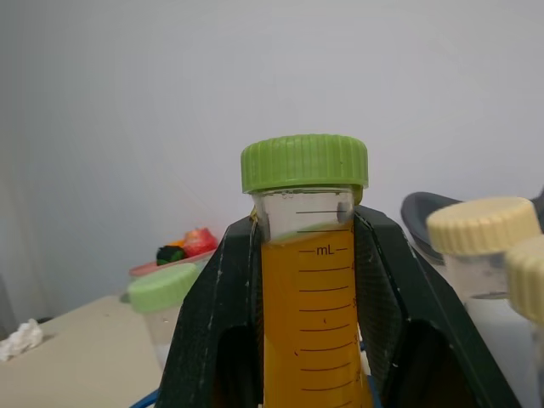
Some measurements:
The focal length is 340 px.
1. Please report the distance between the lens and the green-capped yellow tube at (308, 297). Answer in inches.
around 3.2 inches
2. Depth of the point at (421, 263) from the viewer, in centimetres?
around 6.8 centimetres
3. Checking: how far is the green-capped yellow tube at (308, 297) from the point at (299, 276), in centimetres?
around 0.6 centimetres
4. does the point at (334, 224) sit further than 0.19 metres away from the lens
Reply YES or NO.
NO
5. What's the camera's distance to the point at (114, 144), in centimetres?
around 89.9 centimetres
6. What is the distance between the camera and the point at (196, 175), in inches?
around 30.7 inches
